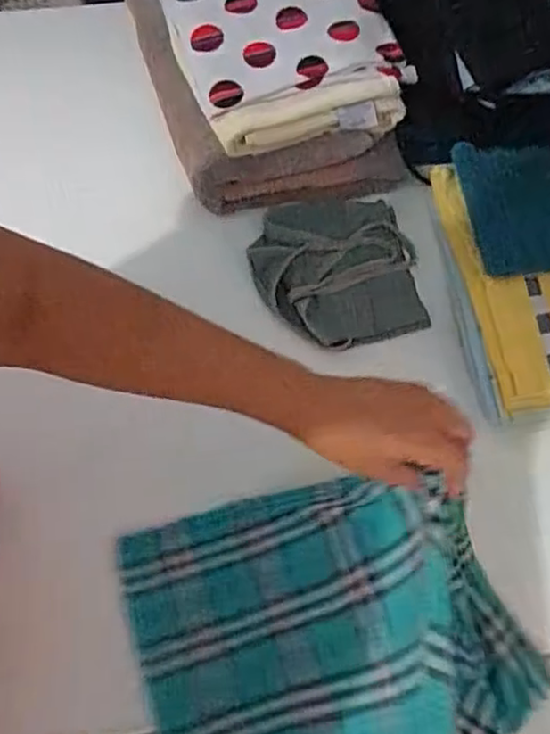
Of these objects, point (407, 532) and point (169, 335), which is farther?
point (407, 532)

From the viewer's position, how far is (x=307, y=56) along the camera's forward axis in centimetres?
63.9

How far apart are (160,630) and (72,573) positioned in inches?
3.40

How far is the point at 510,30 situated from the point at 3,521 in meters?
0.620

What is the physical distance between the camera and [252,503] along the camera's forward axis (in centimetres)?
59.9

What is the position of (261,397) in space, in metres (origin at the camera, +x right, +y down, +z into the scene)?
(-0.011, 0.018, 0.428)

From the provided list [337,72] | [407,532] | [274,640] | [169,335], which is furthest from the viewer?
[337,72]

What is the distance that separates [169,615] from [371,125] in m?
0.497

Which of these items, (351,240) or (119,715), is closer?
(119,715)

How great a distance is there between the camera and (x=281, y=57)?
0.638 metres

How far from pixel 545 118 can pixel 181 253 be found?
0.455 meters

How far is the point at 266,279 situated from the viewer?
67.2 cm

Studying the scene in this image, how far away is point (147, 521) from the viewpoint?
23.13 inches

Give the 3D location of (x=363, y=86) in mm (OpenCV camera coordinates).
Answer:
(84, -275, 642)

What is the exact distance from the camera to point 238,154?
2.125 ft

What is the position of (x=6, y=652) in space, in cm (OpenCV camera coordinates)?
(-21.1, 22.0, 52.2)

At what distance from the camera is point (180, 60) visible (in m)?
0.638

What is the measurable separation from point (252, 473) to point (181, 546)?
0.088 metres

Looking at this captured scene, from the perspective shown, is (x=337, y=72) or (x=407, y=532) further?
(x=337, y=72)

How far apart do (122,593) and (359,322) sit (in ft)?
1.093

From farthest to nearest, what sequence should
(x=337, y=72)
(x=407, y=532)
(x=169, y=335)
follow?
1. (x=337, y=72)
2. (x=407, y=532)
3. (x=169, y=335)

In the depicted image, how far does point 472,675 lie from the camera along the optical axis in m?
0.576

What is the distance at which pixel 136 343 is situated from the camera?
40.0 cm
